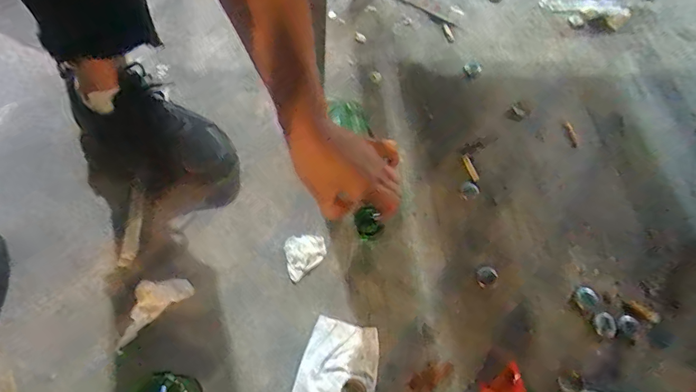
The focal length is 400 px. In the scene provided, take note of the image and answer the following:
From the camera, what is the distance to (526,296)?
494mm

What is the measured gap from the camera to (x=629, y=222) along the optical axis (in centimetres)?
57.1

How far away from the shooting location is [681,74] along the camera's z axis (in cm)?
66.6

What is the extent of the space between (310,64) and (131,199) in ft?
1.075

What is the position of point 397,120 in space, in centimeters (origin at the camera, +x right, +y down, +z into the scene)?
(7.7, -11.9, 62.7)

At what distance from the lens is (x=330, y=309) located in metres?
0.478

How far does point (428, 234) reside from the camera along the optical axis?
1.749ft

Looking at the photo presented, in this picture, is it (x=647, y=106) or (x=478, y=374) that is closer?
(x=478, y=374)

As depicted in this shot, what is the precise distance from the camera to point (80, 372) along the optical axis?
43.6 cm

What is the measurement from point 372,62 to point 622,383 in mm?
559

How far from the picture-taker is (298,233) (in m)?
0.518

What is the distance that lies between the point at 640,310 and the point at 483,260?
19.1 cm

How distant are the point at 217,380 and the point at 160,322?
0.310ft

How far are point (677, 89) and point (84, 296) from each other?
0.968m

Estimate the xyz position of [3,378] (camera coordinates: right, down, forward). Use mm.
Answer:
(-370, 196, 430)

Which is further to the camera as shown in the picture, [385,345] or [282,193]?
[282,193]

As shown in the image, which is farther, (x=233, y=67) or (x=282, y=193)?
(x=233, y=67)

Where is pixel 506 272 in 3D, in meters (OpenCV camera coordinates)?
(0.201, 0.097, 0.505)

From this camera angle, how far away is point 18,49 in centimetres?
67.4

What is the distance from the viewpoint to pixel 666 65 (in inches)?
25.67

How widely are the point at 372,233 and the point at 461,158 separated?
28.8 cm
